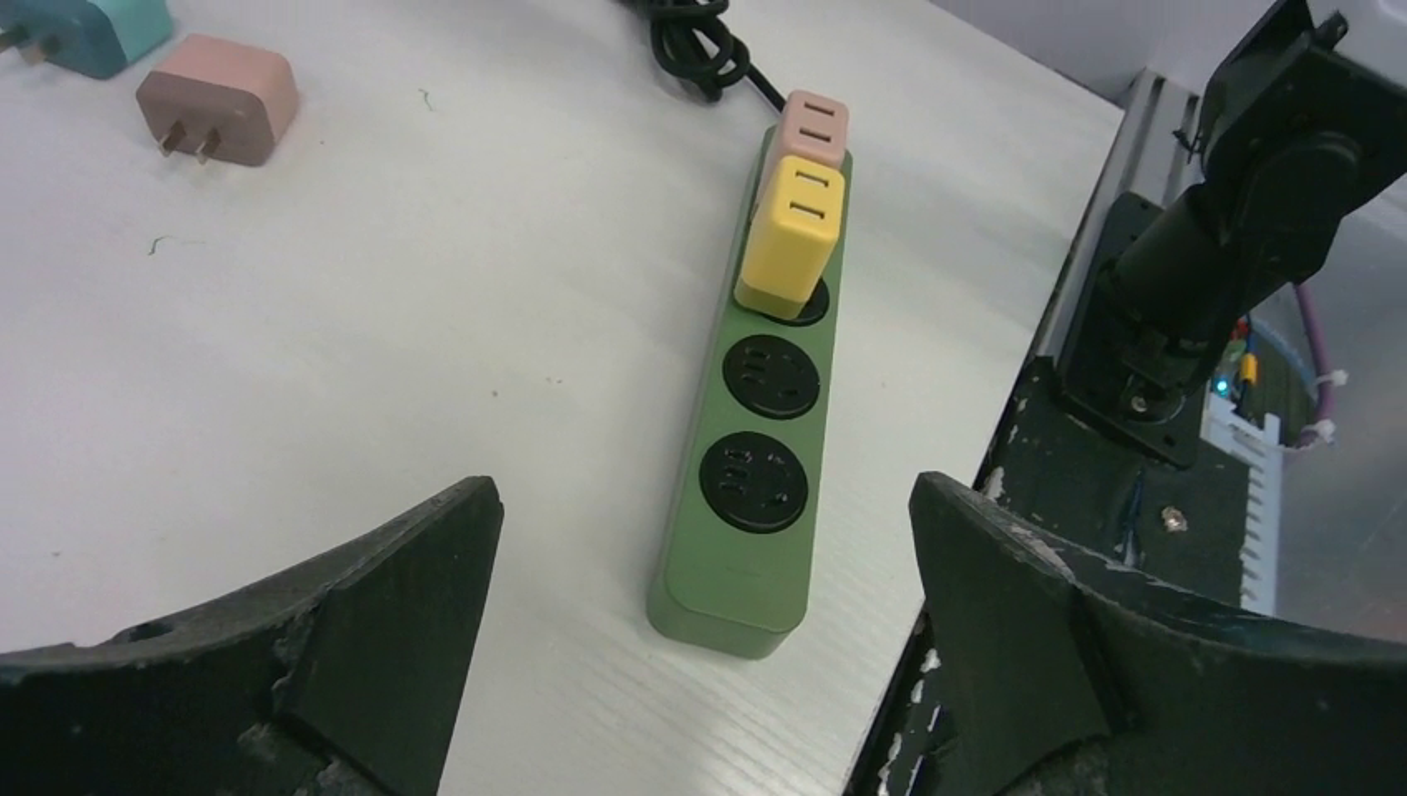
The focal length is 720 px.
### Suppose the image is rotated so its left edge becomes the top edge. Would the pink USB plug near (x=218, y=98) be below or above the yellow plug near (x=793, y=236)?
a. above
b. below
a

### Sweeping across the picture rightward, which of the green power strip or the pink USB plug near (x=218, y=98) gets touched last?
a. the green power strip
b. the pink USB plug
a

